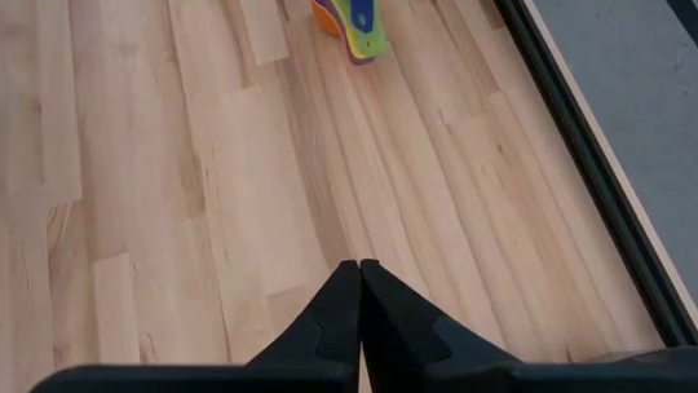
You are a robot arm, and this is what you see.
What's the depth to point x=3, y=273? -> Looks like 43.5 cm.
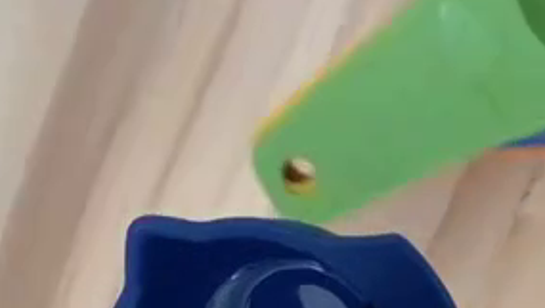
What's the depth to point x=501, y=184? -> Looks like 19.9 cm.
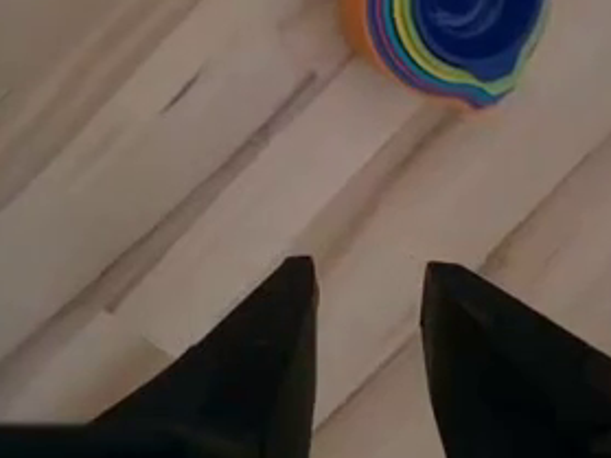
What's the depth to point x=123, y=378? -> Looks like 36.5 cm.
